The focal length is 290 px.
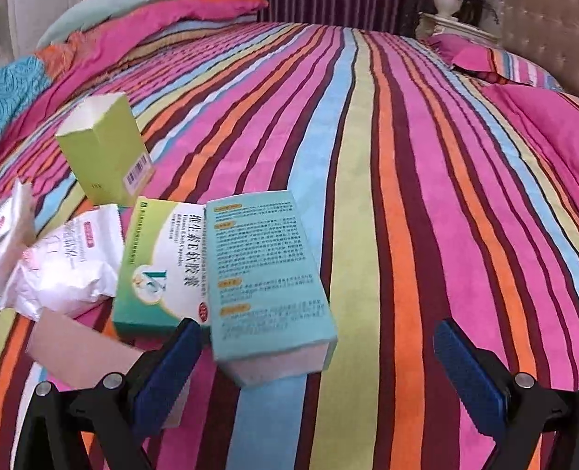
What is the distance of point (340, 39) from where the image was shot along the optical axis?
72.4cm

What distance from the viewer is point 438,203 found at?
218mm

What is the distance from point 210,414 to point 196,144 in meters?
0.246

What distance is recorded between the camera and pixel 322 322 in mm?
101

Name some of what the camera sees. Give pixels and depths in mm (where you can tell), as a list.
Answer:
- green-and-white medicine box (161, 258): 140 mm
- pale pink carton (78, 346)
- teal cardboard box (264, 277): 114 mm

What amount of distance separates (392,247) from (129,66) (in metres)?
0.776

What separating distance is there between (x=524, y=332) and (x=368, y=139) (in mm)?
234

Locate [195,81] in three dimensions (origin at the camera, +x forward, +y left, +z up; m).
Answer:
(0.416, 0.165, 0.258)

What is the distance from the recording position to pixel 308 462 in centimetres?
10.2

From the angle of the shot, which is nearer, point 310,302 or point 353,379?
point 310,302

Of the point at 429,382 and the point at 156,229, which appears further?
the point at 156,229

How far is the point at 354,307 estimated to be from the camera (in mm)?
157

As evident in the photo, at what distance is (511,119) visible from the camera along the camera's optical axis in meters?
0.373

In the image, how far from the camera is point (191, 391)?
0.125m

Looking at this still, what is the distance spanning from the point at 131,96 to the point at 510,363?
0.587 metres

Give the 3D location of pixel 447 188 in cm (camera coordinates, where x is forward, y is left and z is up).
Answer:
(23.2, -14.4, 4.3)

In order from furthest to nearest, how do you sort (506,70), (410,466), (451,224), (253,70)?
(506,70) → (253,70) → (451,224) → (410,466)

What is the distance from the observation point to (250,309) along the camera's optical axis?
10.5 cm
